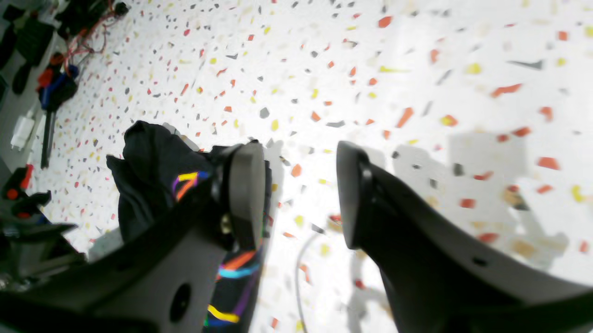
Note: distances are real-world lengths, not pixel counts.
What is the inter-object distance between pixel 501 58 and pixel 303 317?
0.274 metres

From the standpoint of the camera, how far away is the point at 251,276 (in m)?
0.244

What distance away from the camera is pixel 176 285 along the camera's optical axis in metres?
0.064

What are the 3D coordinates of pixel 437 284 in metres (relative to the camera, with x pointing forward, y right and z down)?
(0.059, 0.033, 0.028)

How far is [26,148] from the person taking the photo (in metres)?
0.602

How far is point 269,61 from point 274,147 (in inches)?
4.30

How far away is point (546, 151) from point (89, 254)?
562mm

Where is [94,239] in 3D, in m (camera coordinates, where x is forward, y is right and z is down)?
(0.395, -0.317, 0.114)

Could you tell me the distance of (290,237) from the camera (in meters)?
0.247

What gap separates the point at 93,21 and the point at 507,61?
761 mm

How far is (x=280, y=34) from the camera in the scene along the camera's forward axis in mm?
307

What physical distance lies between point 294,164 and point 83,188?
423 millimetres

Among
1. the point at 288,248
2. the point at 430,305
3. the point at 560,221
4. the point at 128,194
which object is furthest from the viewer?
the point at 128,194

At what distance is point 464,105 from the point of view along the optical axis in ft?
0.680

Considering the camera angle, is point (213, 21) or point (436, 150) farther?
point (213, 21)

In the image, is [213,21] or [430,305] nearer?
[430,305]

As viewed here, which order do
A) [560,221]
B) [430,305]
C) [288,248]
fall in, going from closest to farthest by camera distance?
1. [430,305]
2. [560,221]
3. [288,248]

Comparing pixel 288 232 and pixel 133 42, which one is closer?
pixel 288 232

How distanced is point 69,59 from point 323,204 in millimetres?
704

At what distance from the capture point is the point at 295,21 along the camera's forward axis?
0.303m

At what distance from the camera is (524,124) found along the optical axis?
187 mm

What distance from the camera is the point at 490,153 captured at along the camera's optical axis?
0.192 m

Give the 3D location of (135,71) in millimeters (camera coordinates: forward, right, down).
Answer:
(440, -282, -166)
